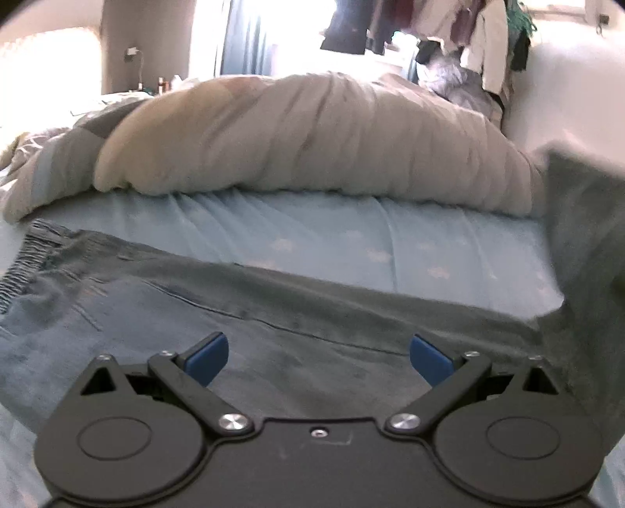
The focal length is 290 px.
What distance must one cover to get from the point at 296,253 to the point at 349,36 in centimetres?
148.4

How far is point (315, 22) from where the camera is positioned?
1.72m

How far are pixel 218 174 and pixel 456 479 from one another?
433mm

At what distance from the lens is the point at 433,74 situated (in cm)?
164.4

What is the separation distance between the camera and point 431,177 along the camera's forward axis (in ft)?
1.59

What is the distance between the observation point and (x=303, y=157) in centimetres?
42.2

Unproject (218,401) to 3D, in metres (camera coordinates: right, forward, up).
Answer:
(-0.027, 0.068, -0.035)

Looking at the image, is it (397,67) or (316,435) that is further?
(397,67)

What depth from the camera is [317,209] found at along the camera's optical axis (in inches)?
17.80

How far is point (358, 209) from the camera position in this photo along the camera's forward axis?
47.4 cm

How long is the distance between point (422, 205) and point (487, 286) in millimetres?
223

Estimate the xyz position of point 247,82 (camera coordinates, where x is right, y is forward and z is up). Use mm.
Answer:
(-109, 364, 282)

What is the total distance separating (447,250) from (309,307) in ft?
0.94

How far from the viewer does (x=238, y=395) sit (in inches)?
6.61

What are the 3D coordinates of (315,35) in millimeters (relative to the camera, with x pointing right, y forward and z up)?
(-32, 1816, 1908)

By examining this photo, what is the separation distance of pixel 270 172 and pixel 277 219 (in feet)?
0.25

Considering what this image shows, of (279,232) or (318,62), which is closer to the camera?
(279,232)

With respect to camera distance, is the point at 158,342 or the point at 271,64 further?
the point at 271,64

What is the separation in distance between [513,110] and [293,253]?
2.35m

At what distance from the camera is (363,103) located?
0.43m

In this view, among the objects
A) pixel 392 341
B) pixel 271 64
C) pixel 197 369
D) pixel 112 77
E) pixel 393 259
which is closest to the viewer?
pixel 197 369

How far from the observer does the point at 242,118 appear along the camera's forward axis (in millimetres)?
364

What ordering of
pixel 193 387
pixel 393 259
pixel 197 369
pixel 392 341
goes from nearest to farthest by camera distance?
pixel 193 387
pixel 197 369
pixel 392 341
pixel 393 259
